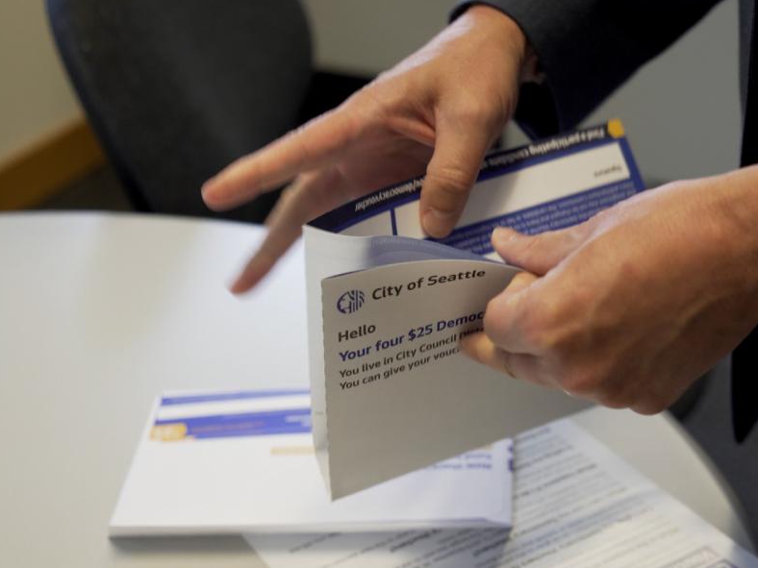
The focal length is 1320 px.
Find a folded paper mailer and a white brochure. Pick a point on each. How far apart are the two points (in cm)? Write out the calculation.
Folded paper mailer: pixel (431, 308), depth ≈ 58.0 cm
White brochure: pixel (283, 477), depth ≈ 67.7 cm
Difference across the image ≈ 11.8 cm
Depth difference = 67.7 - 58.0 = 9.7 cm
Distance = sqrt(difference across the image^2 + depth difference^2) = sqrt(11.8^2 + 9.7^2) = 15.3 cm
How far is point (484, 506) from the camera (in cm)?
66.5
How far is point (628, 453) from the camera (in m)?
0.716
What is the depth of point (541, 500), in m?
0.684
